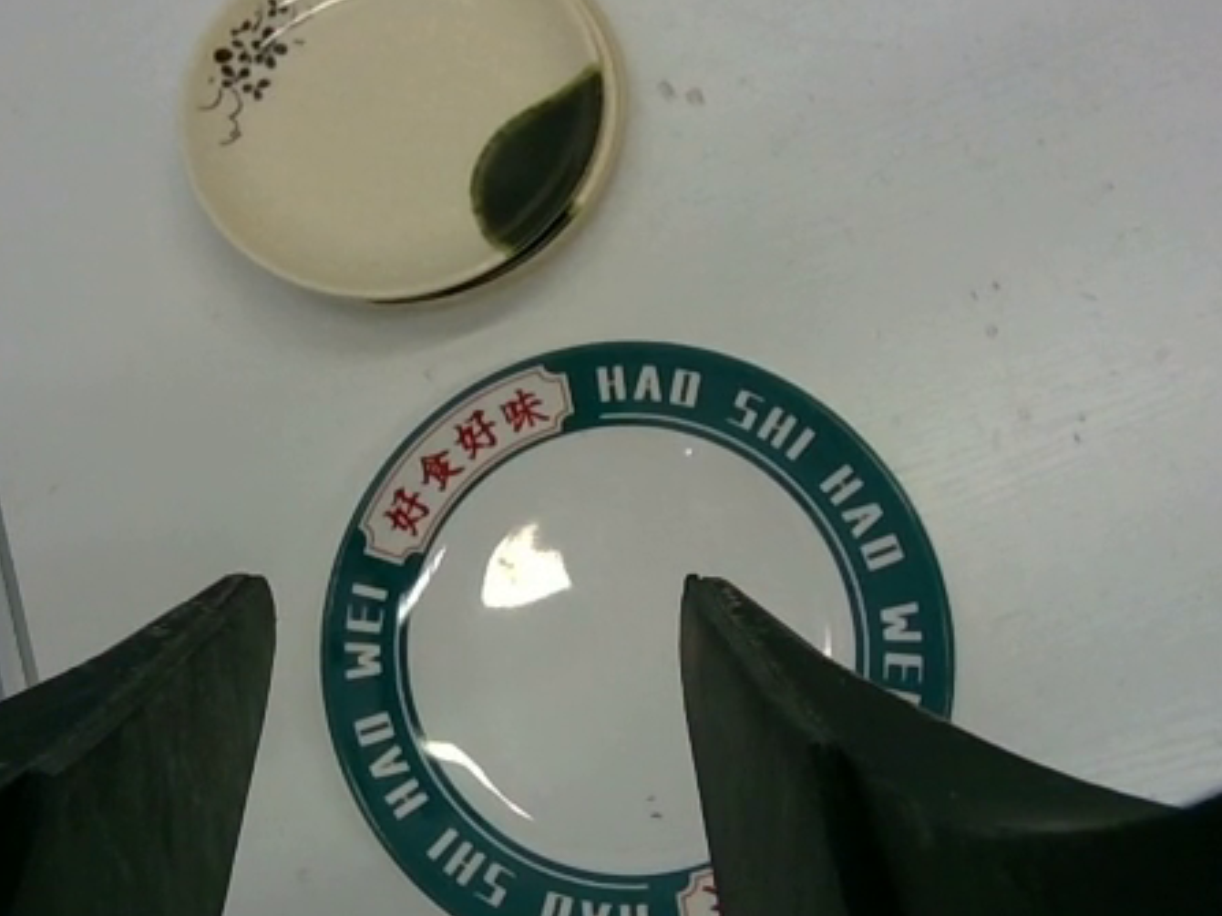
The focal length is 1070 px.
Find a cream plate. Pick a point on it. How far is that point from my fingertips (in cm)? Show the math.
Where the fingertips would meet: pixel (471, 602), depth ≈ 14.9 cm
Cream plate: pixel (405, 110), depth ≈ 39.0 cm
Ahead = object depth - fingertip depth = 39.0 - 14.9 = 24.1 cm
Right of the fingertips ≈ -3.3 cm
Down from the fingertips ≈ -15.3 cm
Distance = √(ahead² + right² + down²) = √(24.1² + (-3.3)² + (-15.3)²) = 28.7 cm
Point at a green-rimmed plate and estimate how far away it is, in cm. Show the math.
Location: (638, 657)
Edges: (408, 876), (829, 409)
Size in the image = √((829 - 408)² + (876 - 409)²) = 629 px
Real size ≈ 20.1 cm
Depth = focal length · real size / size in the image = 1070 · 20.1 / 629 = 34.2 cm
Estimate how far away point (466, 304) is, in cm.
39.3
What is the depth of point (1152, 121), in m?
0.363
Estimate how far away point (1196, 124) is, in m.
0.360
